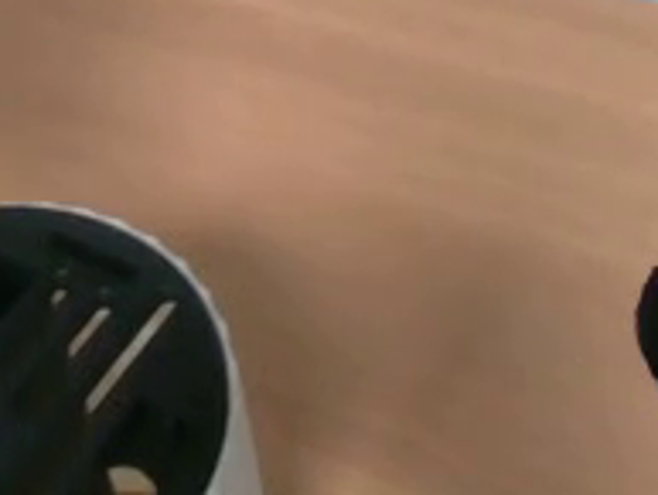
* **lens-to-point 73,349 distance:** 12in
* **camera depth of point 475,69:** 26in
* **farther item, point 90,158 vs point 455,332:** point 90,158
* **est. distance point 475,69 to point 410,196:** 4in
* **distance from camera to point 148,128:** 26in
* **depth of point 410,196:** 24in
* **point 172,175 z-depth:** 25in
